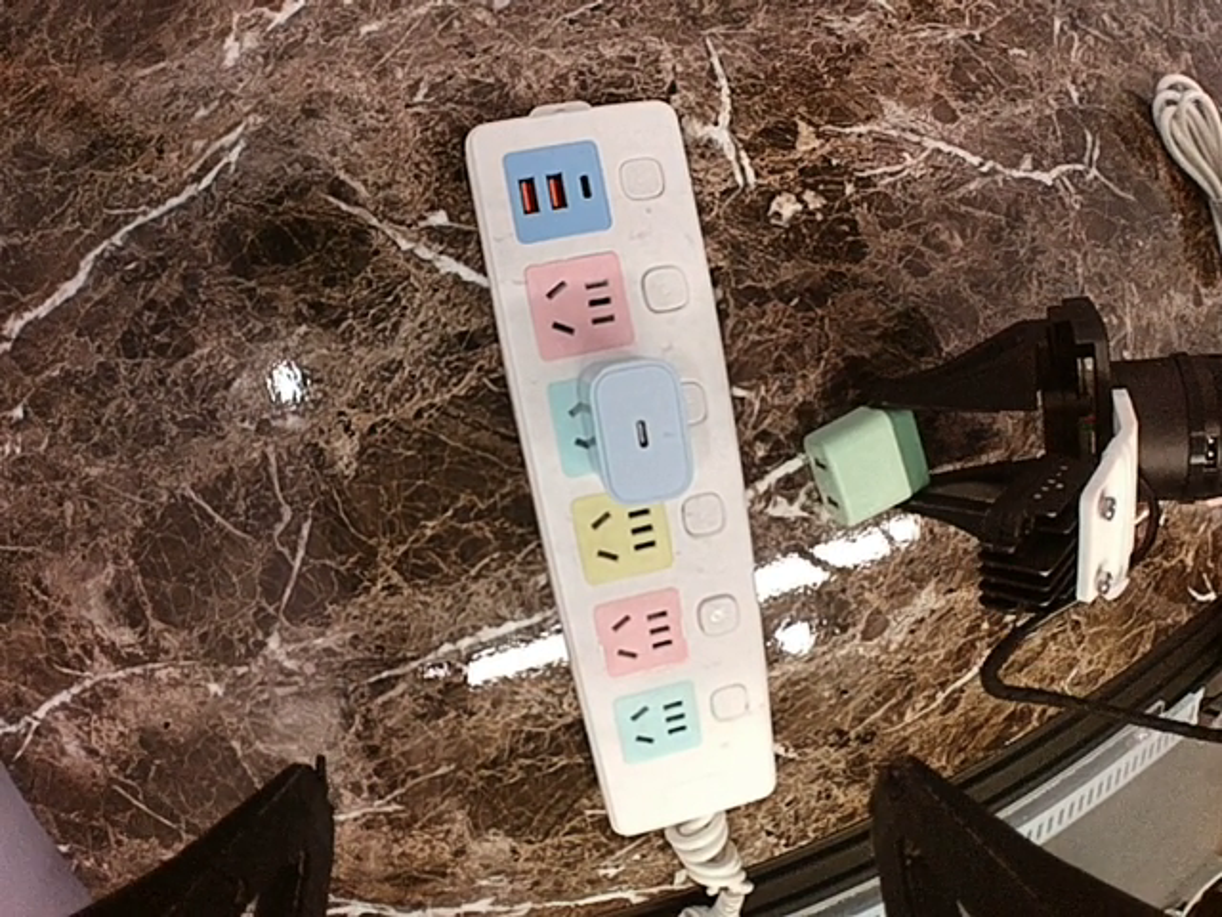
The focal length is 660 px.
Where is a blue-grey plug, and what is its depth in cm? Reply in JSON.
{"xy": [634, 396], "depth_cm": 19.0}
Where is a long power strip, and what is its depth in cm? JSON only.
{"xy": [592, 237], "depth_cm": 22.1}
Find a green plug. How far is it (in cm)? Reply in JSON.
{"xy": [867, 457], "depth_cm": 25.3}
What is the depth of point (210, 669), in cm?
25.7
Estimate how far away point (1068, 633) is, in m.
0.322
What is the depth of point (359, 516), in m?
0.256
